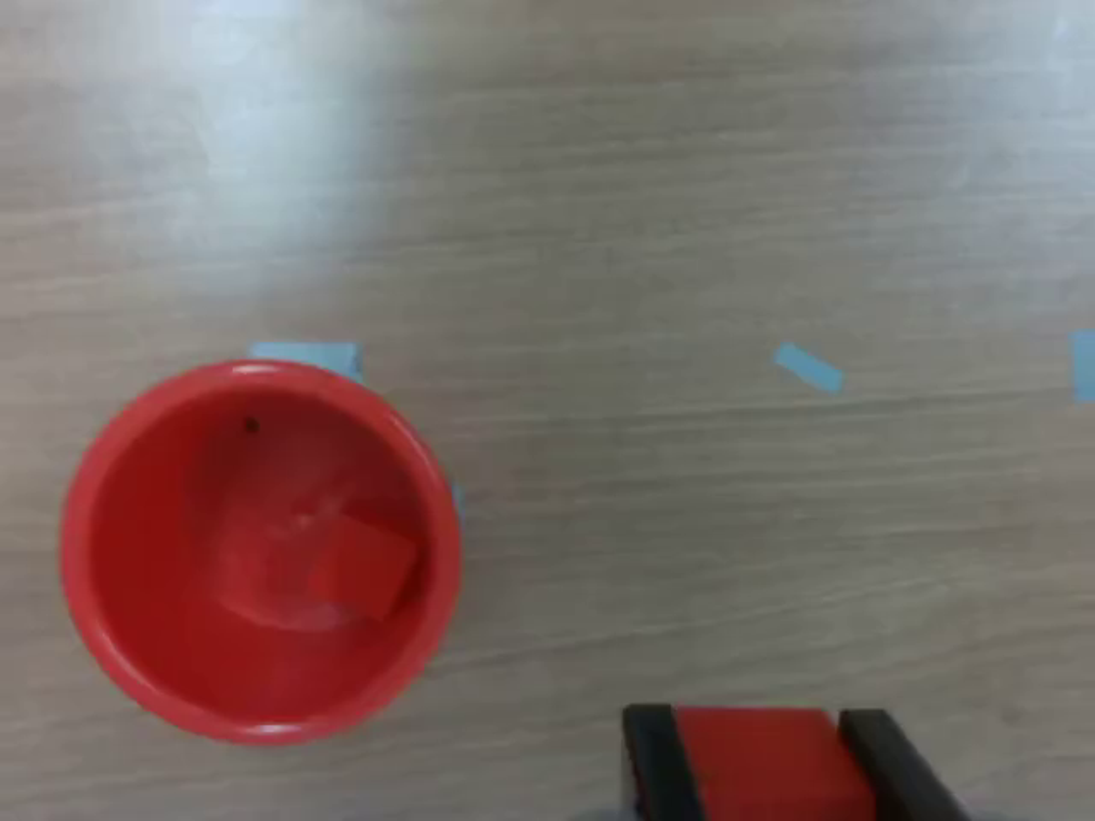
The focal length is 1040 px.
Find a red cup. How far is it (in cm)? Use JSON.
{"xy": [260, 531], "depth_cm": 32.3}
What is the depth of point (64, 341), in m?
0.32
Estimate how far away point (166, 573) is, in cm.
29.8
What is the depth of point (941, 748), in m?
0.36
